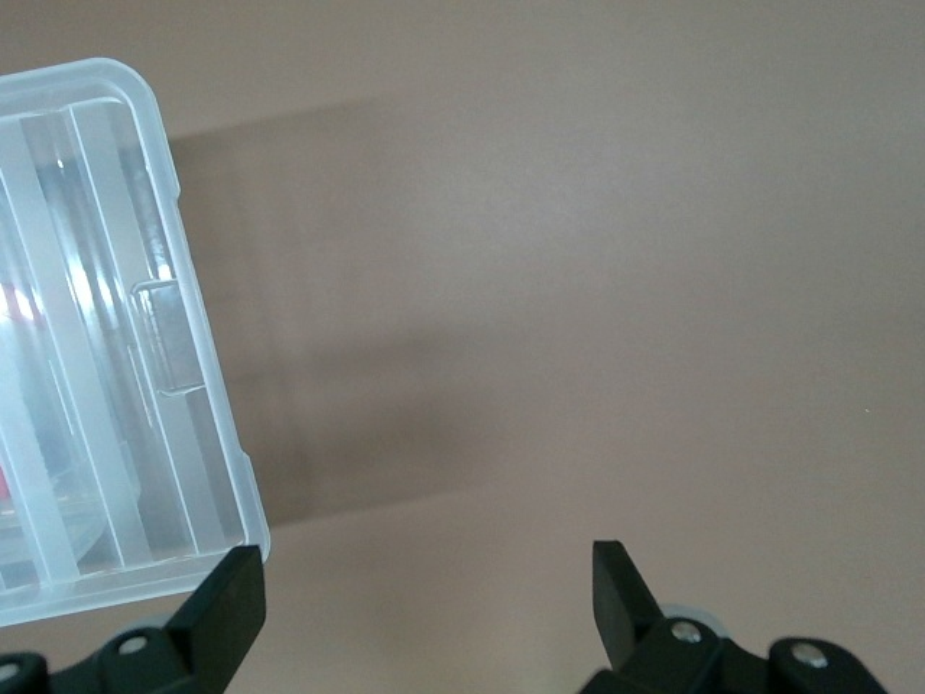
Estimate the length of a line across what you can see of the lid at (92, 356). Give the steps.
Real span ≈ 40.3 cm
Endpoints: (38, 70), (138, 599)
Apparent span = √((138 − 38)² + (599 − 70)²) = 538 px
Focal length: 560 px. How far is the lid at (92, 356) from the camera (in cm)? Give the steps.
Depth = focal length × real span / apparent span = 560 × 40.3 / 538 = 41.9 cm
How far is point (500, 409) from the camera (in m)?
0.603
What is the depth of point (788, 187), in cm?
56.8
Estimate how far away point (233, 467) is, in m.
0.440
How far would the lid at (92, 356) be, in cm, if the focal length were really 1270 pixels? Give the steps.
Depth = focal length × real span / apparent span = 1270 × 40.3 / 538 = 95.1 cm
